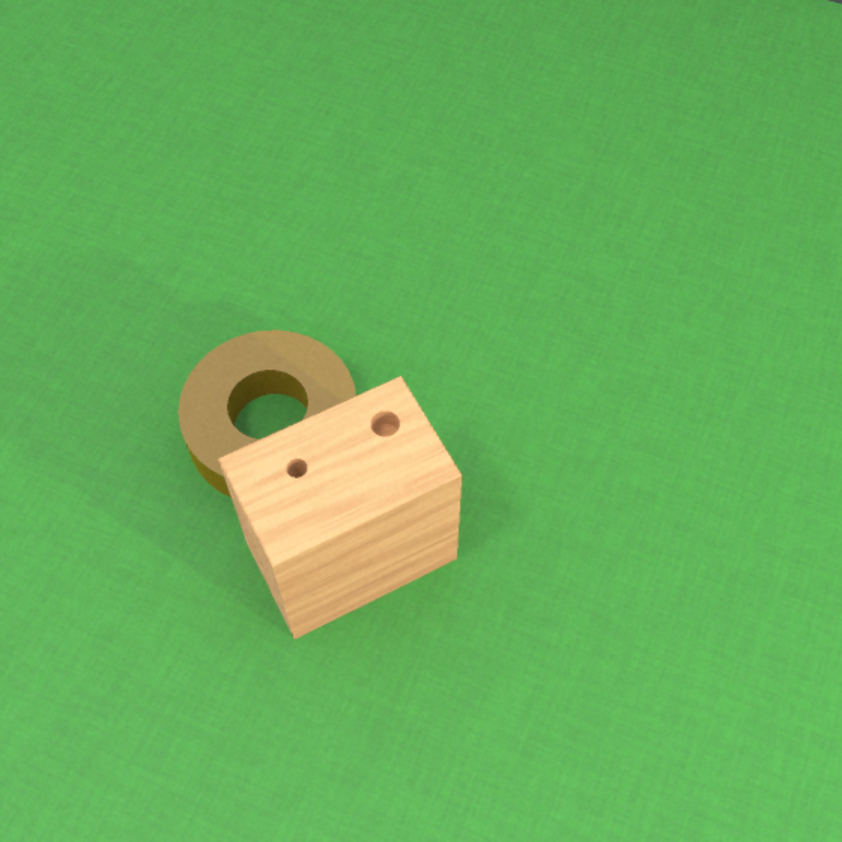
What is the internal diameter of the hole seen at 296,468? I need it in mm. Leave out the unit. 7
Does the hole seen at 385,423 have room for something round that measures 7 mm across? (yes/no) Yes.
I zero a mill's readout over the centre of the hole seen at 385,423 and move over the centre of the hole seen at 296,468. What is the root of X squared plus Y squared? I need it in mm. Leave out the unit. 34
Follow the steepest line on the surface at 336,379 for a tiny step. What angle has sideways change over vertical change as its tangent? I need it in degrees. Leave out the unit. 90
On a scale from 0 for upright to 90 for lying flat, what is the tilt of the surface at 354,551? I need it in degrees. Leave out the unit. 0
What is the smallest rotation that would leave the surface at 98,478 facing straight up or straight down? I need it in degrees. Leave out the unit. 0
